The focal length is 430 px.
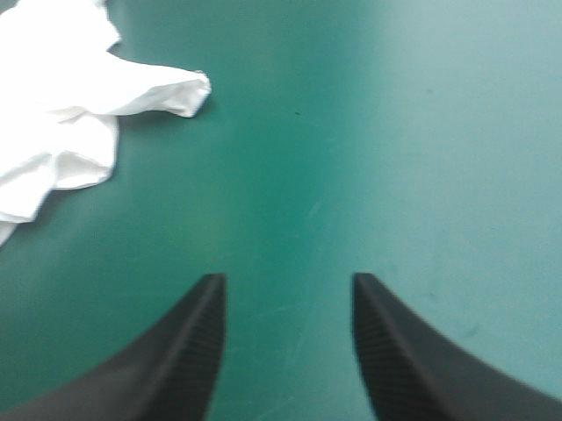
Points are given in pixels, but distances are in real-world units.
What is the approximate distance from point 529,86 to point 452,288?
14.6 centimetres

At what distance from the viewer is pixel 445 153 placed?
0.260 m

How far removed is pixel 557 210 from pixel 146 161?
0.862ft

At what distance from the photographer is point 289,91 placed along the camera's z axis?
1.081ft

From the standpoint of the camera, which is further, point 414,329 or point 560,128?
point 560,128

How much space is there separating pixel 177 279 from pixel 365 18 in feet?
0.833

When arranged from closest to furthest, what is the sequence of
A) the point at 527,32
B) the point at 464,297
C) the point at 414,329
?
1. the point at 414,329
2. the point at 464,297
3. the point at 527,32

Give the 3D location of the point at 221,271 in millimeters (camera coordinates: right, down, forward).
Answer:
(-34, 47, 252)

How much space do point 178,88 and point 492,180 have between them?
22.4 cm

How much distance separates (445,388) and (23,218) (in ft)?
1.025

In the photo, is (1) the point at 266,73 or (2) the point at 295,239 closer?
(2) the point at 295,239

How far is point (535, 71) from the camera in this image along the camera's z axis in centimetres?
27.8

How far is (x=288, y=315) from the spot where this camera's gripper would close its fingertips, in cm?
10.9

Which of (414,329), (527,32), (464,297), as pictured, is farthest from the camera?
(527,32)

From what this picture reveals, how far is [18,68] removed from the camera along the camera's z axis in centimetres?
41.7

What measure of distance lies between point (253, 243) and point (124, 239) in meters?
0.090

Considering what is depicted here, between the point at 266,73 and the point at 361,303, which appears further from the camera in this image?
the point at 266,73

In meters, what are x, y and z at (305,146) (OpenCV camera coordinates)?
(0.017, -0.030, 0.292)

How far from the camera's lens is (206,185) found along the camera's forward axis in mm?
294

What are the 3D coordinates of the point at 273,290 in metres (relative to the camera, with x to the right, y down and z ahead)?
(-0.004, 0.055, 0.236)

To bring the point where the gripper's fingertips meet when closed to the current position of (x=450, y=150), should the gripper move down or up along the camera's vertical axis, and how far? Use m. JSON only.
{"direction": "up", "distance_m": 0.056}

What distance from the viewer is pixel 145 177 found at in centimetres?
31.4

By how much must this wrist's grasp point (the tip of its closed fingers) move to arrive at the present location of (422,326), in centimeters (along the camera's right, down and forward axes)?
(2.8, -0.4, -3.2)

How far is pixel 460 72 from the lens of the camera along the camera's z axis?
29.4cm

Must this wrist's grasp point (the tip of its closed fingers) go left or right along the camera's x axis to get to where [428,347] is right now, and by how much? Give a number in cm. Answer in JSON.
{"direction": "right", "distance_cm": 2.6}

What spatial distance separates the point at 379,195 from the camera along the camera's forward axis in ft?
0.833

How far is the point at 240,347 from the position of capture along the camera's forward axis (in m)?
0.223
